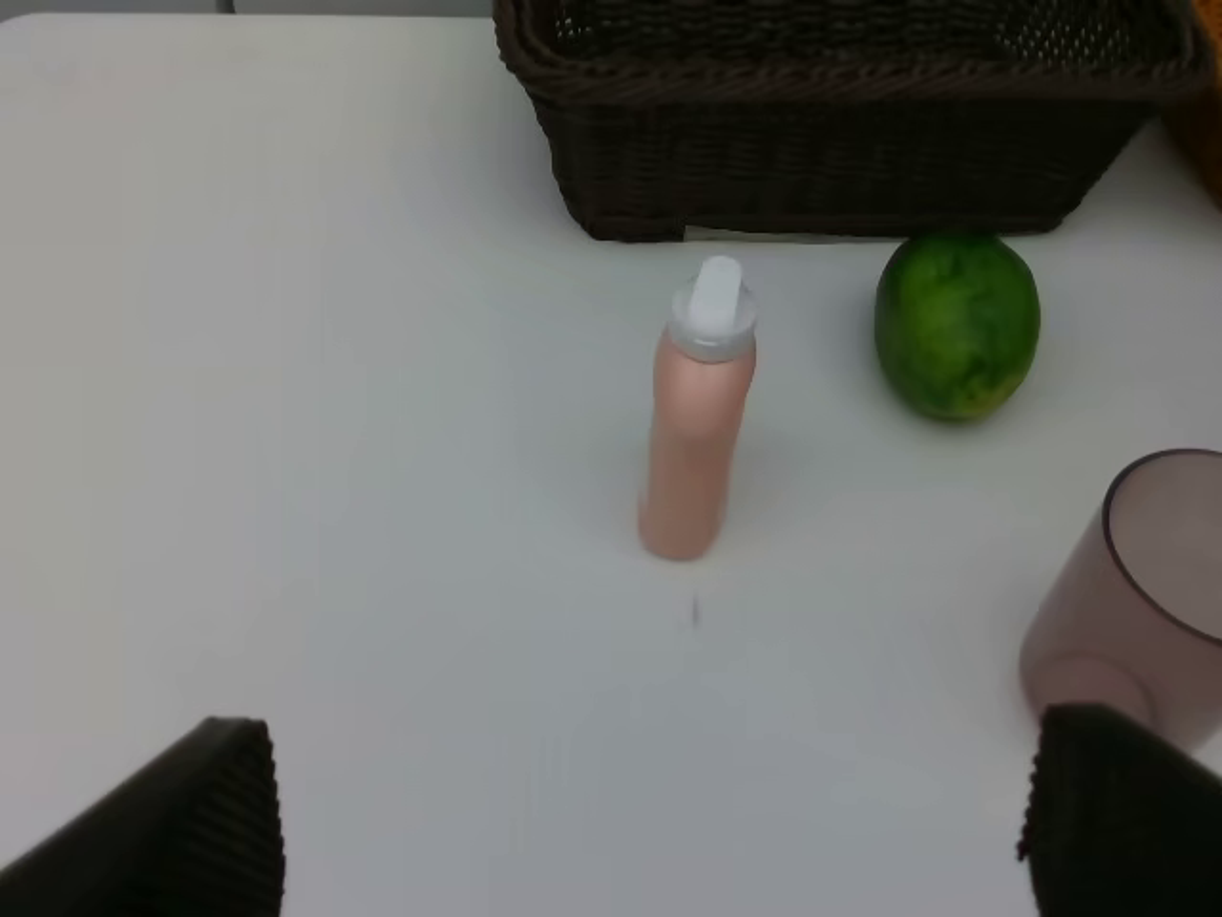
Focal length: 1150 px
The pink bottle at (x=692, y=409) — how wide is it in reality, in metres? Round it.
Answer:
0.03 m
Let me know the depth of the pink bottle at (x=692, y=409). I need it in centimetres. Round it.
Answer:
36 cm
